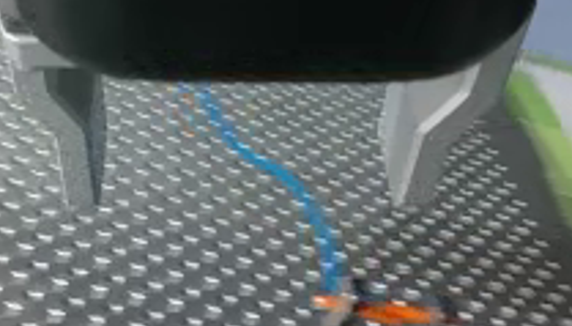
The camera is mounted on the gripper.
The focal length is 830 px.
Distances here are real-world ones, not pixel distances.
Measure the straight-line distance from the spot at x=198, y=108 to the spot at x=113, y=152.
3.5 inches
how far is the spot at x=543, y=239 from the spot at x=335, y=187 in real life
5.8 inches
The spot at x=543, y=239: less than 48 inches from camera?
yes
Let me know whether the spot at x=335, y=187 is farther from the camera than 40 inches.
no
Give me the depth of the spot at x=370, y=171.
22.8 inches
Give me the range from the camera to the spot at x=318, y=108.
24.6 inches
how far between the spot at x=17, y=261 and the spot at x=318, y=108
11.2 inches
